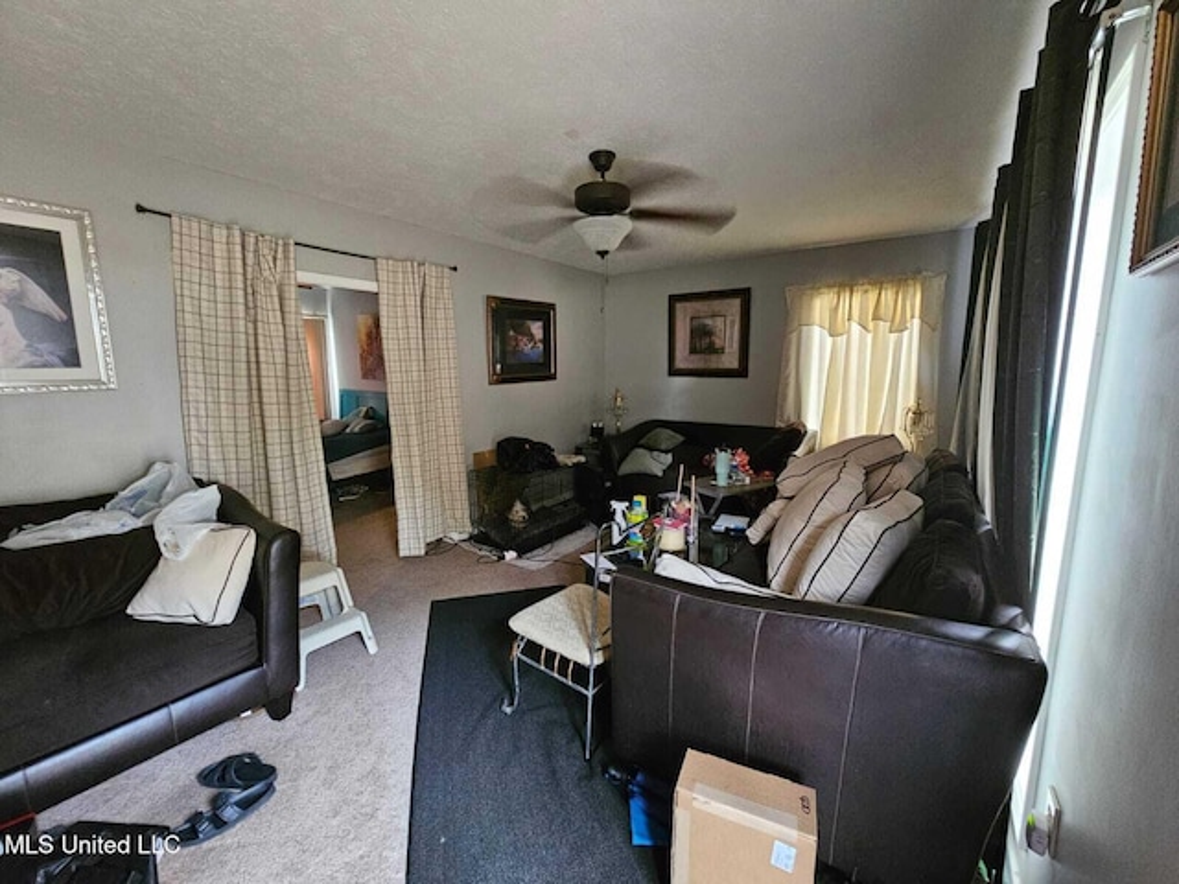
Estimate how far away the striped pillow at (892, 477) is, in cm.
236.7
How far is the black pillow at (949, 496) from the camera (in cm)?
178.3
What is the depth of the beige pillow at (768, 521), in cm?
253.5
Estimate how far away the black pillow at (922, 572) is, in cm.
128.8
